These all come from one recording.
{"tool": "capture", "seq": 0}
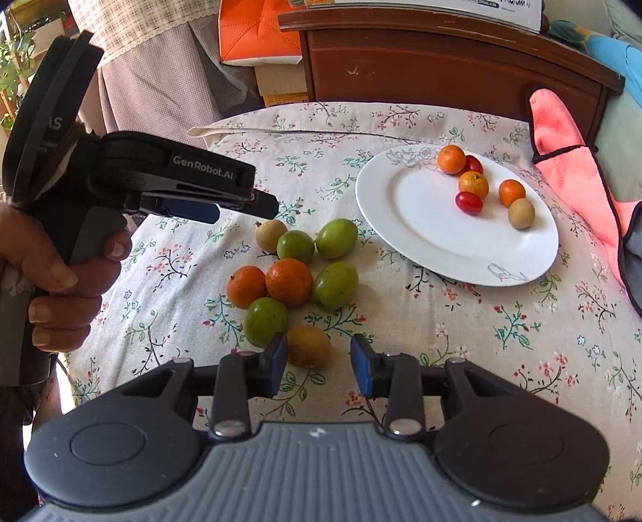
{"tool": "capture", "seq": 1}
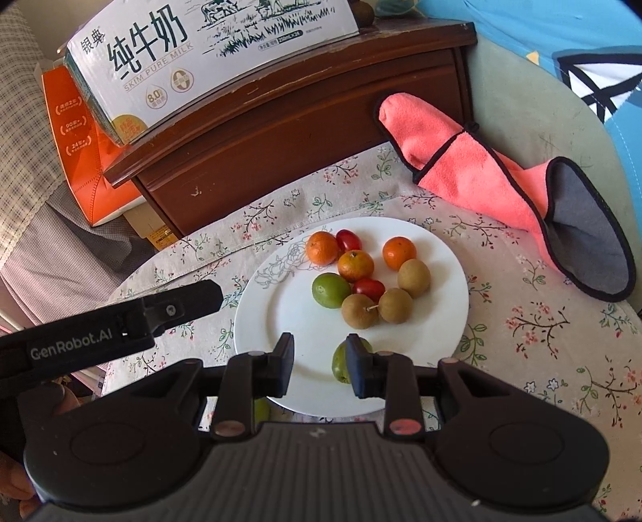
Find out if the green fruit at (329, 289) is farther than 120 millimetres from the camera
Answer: yes
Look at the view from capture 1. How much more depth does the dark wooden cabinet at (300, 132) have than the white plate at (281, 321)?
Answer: 58 millimetres
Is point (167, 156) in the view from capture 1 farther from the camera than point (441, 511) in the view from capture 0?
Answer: yes
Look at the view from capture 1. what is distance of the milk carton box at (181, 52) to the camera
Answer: 262 millimetres
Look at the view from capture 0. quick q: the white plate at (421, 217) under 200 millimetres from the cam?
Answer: no
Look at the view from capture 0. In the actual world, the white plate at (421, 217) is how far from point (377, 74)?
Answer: 235 millimetres
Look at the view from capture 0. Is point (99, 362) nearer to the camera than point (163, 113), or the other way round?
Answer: point (99, 362)
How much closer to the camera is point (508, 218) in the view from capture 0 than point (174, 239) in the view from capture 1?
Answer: 331 millimetres
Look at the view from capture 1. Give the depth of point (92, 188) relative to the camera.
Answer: 399 millimetres
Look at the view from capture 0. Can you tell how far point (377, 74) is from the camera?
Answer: 336 millimetres
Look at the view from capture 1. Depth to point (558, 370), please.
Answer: 152 millimetres
